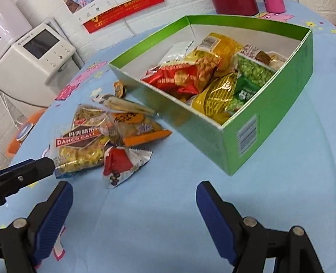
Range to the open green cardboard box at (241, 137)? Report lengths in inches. 5.7 inches.
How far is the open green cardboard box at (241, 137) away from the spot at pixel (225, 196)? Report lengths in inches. 2.2 inches.
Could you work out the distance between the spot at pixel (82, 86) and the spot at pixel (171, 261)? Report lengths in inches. 19.0 inches.
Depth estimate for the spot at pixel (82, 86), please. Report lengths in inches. 18.9 inches.
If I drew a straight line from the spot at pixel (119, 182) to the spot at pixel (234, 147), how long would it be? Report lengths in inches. 5.3 inches.
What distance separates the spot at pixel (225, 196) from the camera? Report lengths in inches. 6.4 inches.
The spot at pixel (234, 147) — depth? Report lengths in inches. 5.7 inches.
